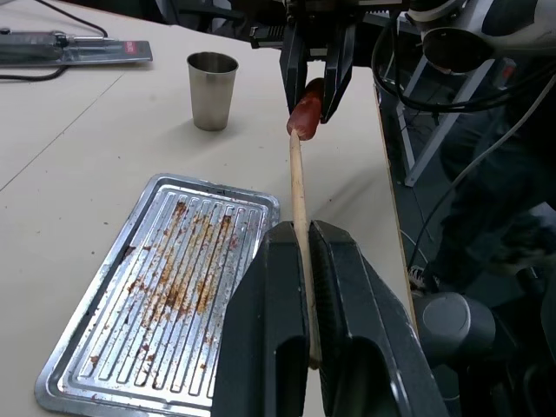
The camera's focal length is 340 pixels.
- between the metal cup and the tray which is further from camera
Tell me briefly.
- The metal cup, I'd say.
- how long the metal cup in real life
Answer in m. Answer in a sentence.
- It's about 0.098 metres long.
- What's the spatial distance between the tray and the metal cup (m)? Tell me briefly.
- 0.245 metres
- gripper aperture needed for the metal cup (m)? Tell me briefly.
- Around 0.051 metres across.
